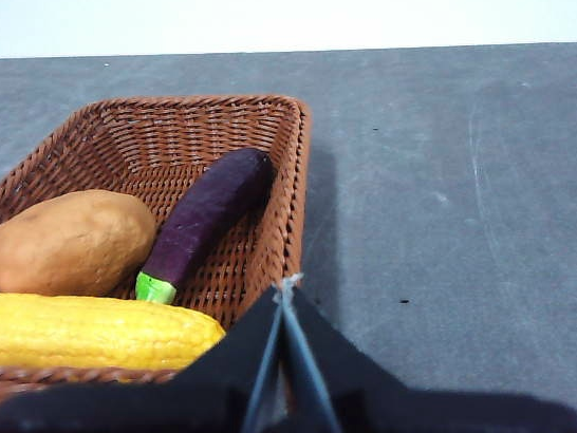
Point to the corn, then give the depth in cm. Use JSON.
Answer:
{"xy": [78, 333], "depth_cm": 21.6}

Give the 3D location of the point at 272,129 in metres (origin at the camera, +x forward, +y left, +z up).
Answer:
(0.398, 0.014, 0.073)

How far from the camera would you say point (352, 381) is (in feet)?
0.27

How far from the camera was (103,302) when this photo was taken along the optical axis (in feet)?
0.76

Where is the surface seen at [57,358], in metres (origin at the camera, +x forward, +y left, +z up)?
(0.212, 0.101, -0.062)

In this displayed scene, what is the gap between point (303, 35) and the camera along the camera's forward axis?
69.4 cm

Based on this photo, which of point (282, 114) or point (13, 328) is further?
point (282, 114)

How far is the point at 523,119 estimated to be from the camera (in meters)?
0.48

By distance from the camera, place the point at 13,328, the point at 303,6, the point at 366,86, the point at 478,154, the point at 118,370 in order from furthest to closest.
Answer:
the point at 303,6 → the point at 366,86 → the point at 478,154 → the point at 13,328 → the point at 118,370

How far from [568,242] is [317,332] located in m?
0.29

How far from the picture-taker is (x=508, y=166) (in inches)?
16.09

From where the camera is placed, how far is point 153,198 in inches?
15.01

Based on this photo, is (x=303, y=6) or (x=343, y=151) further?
(x=303, y=6)

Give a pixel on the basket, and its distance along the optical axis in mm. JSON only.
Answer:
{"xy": [298, 179], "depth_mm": 285}

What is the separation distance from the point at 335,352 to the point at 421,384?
17.3 cm

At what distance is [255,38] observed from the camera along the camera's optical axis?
0.70 meters

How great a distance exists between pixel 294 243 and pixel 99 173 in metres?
0.22

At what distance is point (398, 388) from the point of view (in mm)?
81

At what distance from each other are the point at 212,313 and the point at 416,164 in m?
0.24
